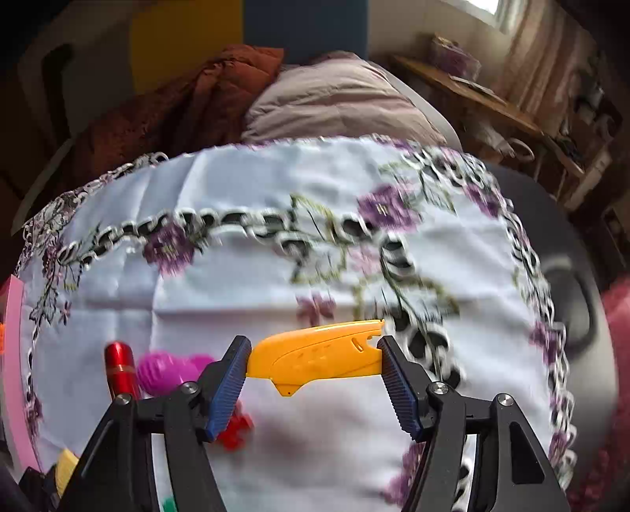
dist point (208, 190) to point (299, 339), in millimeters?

approx. 195 millimeters

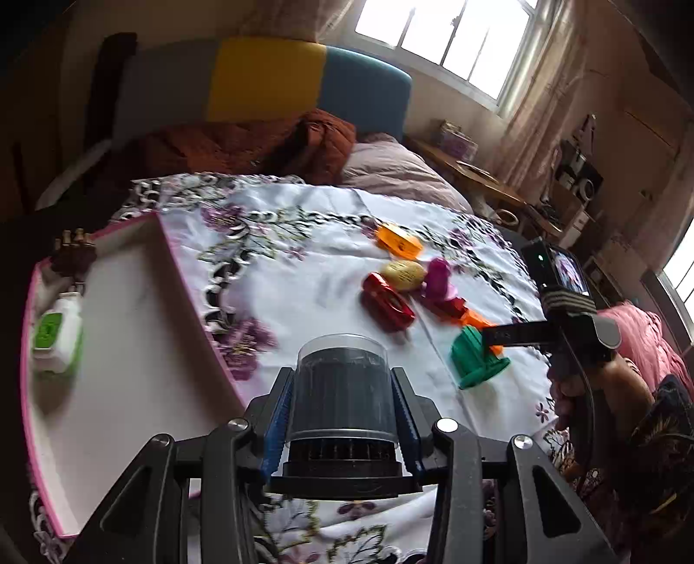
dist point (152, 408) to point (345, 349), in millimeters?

approx. 162 millimeters

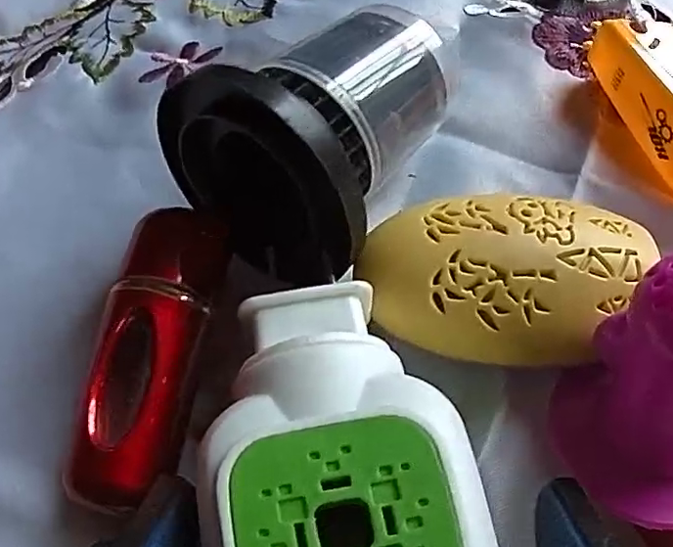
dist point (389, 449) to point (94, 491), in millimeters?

approx. 66 millimeters

